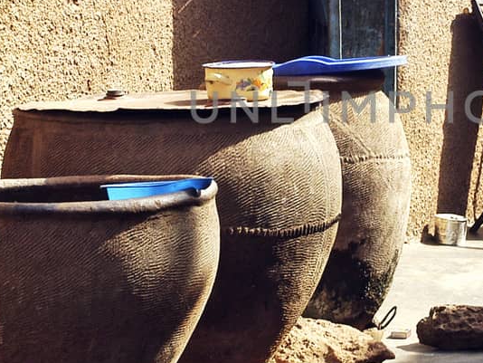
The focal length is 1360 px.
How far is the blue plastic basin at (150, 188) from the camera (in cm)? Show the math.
Endpoints: (104, 191), (212, 182)
Actual size ≈ 22.5 cm
Size in pixels = sqrt((212 - 104)^2 + (191 - 182)^2) = 108 px
Depth = focal length * actual size / size in pixels = 1360 * 22.5 / 108 = 283.3 cm
